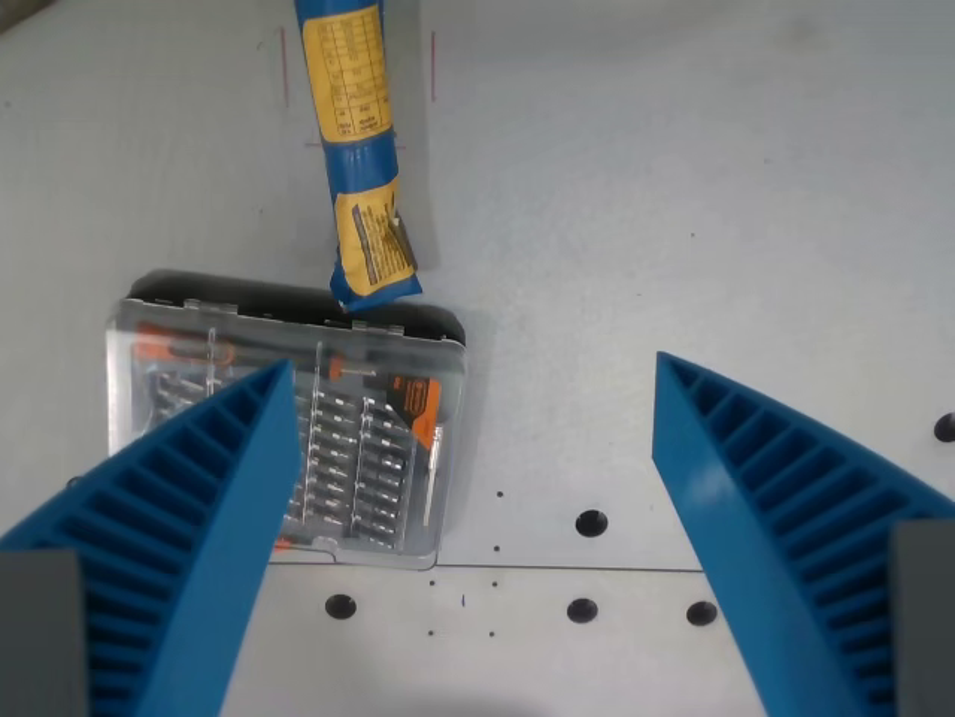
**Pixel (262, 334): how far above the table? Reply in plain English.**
Its height is 1.6 cm.

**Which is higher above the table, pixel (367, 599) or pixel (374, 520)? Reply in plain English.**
It's pixel (374, 520).

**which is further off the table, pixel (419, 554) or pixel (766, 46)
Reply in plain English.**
It's pixel (419, 554).

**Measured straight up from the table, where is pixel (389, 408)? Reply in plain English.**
Its height is 2.4 cm.

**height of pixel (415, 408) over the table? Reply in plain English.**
It's 2.5 cm up.

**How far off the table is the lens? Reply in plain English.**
It's 42.1 cm up.

